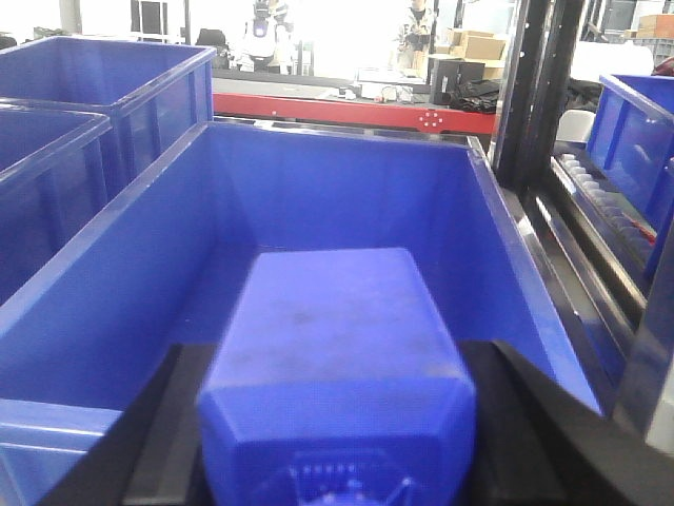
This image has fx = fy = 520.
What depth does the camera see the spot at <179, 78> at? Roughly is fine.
In camera coordinates, the spot at <179, 78> has a depth of 0.88 meters.
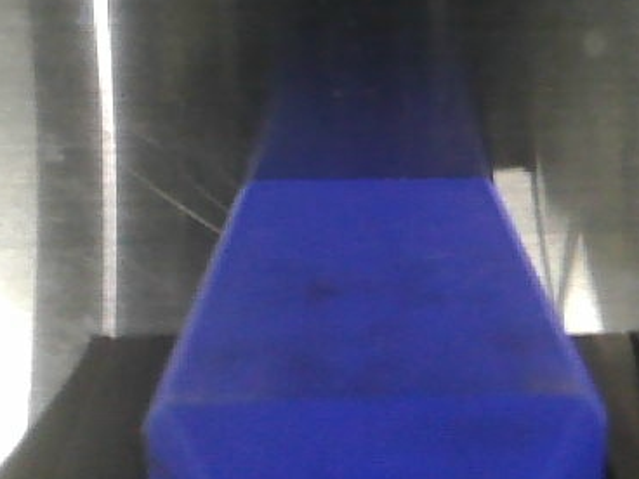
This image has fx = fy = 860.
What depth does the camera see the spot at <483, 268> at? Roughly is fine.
In camera coordinates, the spot at <483, 268> has a depth of 0.10 meters.
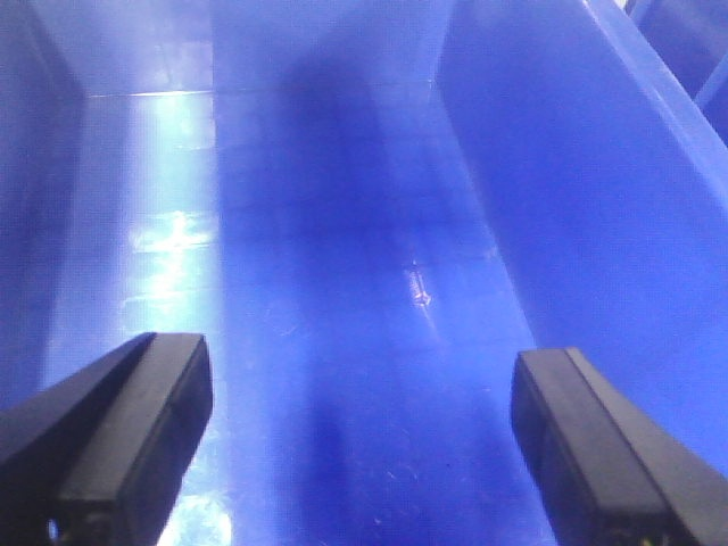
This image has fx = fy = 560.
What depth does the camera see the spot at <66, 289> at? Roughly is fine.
In camera coordinates, the spot at <66, 289> has a depth of 0.33 meters.
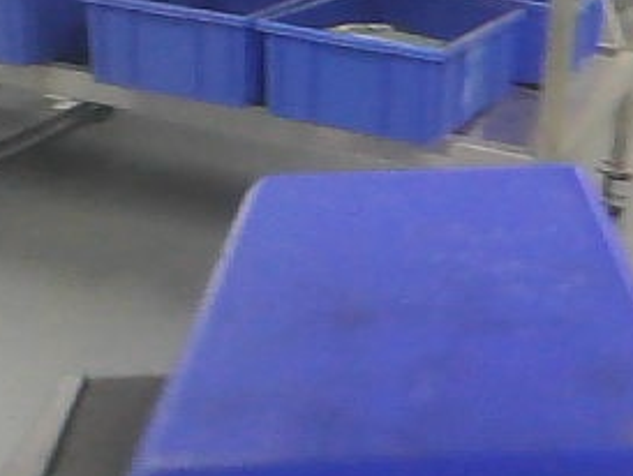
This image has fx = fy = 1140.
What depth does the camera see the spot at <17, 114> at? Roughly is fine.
In camera coordinates, the spot at <17, 114> has a depth of 2.92 meters.
